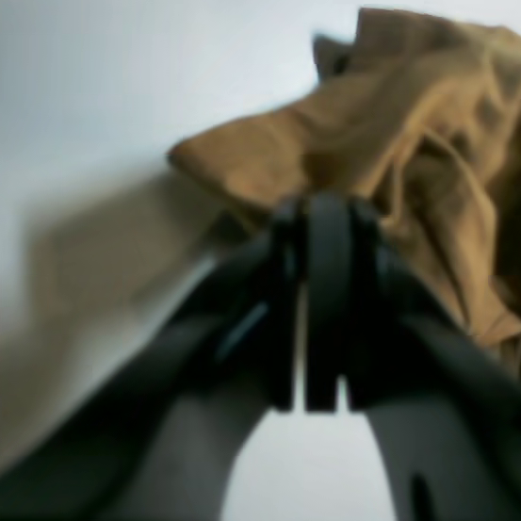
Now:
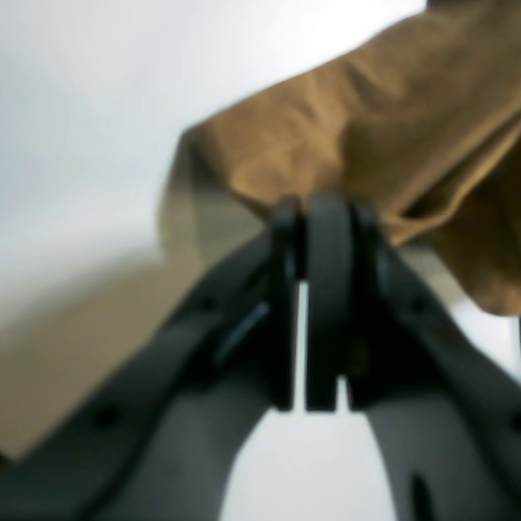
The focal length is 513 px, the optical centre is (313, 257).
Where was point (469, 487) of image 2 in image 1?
on the gripper
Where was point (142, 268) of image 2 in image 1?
hidden
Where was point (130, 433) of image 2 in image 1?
on the gripper
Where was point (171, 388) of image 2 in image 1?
on the gripper
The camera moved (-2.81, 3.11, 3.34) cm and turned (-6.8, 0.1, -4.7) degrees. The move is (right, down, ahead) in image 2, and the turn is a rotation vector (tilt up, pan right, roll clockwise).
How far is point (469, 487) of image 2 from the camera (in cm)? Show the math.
In image 1: it moves with the camera, so can't triangulate
Depth ≈ 6.3 cm
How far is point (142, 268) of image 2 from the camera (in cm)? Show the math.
In image 1: hidden, so can't triangulate
Depth ≈ 13.7 cm
